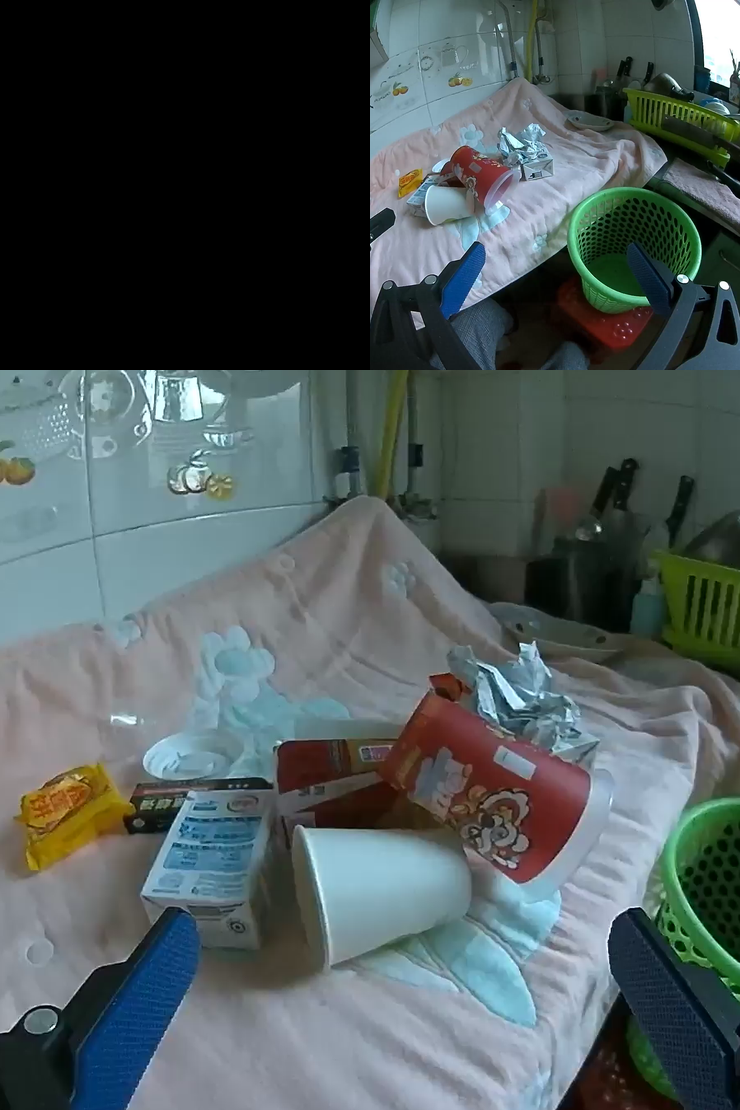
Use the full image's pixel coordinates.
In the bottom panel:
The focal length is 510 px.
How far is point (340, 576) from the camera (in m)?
0.64
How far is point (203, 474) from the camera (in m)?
0.50
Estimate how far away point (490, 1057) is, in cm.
20.7
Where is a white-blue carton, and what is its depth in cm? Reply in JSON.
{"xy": [215, 860], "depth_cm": 27.6}
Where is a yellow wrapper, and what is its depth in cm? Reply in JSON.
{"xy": [67, 809], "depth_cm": 32.6}
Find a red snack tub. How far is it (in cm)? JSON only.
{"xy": [495, 793], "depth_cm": 25.8}
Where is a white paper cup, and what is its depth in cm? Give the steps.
Location: (380, 893)
Edges: (368, 830), (398, 942)
Size in the image = √((398 - 368)² + (942 - 830)²) = 116 px
Physical size ≈ 6.0 cm
Depth = focal length × physical size / size in the image = 510 × 6.0 / 116 = 26.4 cm
